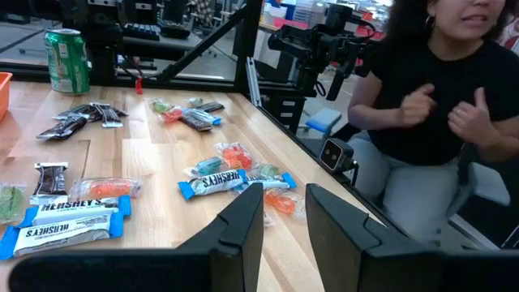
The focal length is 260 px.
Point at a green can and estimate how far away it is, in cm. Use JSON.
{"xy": [66, 60], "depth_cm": 50.1}
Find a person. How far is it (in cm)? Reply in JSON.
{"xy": [439, 105], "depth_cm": 66.1}
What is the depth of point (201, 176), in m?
0.375
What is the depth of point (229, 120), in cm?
58.3
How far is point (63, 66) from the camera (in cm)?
50.3
